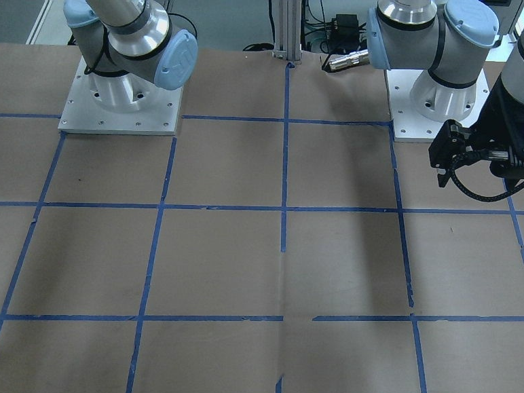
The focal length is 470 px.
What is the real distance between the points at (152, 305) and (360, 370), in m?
0.390
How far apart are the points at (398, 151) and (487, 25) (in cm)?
29.7
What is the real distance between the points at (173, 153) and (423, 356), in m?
0.667
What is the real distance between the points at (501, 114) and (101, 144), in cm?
86.4
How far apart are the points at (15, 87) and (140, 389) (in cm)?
80.1
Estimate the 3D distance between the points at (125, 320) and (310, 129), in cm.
56.9
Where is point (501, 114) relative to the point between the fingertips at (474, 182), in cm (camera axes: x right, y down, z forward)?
-1.7, -5.1, -13.9
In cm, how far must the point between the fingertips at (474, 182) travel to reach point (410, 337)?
32.9
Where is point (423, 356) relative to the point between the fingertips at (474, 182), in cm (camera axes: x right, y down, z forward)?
-2.5, 27.8, 19.8
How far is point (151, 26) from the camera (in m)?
0.819
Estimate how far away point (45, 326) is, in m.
0.826
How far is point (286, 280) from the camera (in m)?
0.893
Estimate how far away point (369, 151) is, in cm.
105.1
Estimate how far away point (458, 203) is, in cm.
99.8
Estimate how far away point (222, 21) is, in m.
2.308
